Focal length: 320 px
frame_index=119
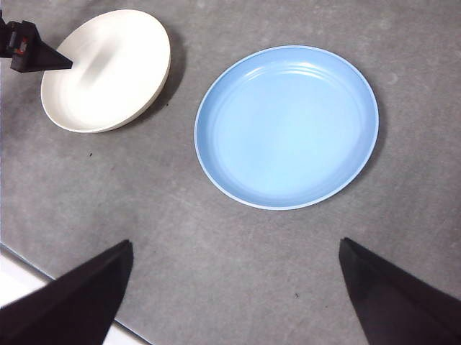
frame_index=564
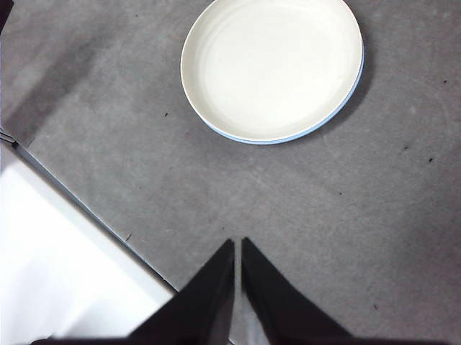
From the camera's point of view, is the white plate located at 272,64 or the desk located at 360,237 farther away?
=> The white plate is farther.
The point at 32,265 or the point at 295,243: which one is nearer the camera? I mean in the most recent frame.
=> The point at 295,243 is closer to the camera.
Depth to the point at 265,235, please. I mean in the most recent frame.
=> Around 33.5 cm.
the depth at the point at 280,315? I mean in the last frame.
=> Roughly 7.3 cm from the viewpoint.
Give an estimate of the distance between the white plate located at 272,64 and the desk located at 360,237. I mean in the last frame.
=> Roughly 21.9 cm.
